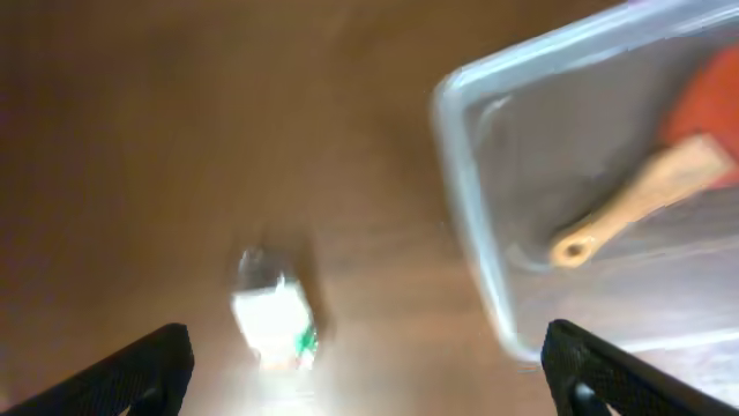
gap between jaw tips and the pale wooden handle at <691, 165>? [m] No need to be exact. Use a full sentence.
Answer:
Right now, the pale wooden handle at <691, 165> is 0.29 metres from the gripper tips.
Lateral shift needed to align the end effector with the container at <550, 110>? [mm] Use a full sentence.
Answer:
To be in line with the container at <550, 110>, the fingertips should slide 141 millimetres right.
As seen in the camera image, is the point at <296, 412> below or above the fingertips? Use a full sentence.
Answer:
The point at <296, 412> appears below the fingertips in the camera image.
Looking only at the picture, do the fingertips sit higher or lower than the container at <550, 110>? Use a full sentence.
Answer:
The fingertips are lower in the picture.
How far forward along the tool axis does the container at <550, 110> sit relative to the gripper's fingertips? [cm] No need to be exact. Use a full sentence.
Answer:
Measured along the approach axis, the fingertips are short of the container at <550, 110> by 23 centimetres.
